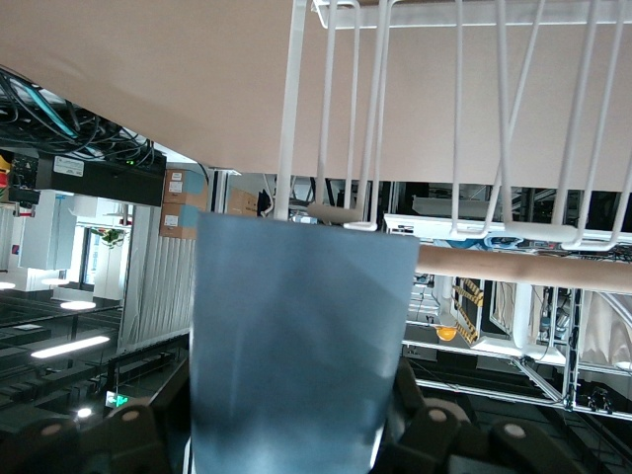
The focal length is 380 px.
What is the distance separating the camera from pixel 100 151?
0.664 meters

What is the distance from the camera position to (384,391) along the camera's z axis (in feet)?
0.397

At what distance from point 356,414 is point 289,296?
0.044m

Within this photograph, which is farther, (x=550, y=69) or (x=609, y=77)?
(x=550, y=69)

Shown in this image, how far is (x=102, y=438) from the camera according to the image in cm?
10.1

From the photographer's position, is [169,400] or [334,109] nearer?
[169,400]

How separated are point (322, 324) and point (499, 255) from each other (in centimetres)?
10.9

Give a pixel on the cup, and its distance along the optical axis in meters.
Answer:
[301, 337], 0.112 meters

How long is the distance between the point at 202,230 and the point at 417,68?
30.6 cm

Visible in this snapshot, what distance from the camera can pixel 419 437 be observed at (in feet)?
0.320

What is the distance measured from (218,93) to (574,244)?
412mm

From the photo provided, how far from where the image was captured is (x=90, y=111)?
57.3cm

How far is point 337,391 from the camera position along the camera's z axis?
11.6 centimetres

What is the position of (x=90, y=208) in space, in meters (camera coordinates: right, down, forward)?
(-0.481, -0.068, 0.799)

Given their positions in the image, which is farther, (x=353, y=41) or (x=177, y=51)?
(x=177, y=51)

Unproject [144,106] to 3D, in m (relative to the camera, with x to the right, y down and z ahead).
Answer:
(-0.240, -0.186, 0.523)

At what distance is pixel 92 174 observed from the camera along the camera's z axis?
0.759 meters

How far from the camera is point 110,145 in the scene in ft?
2.200
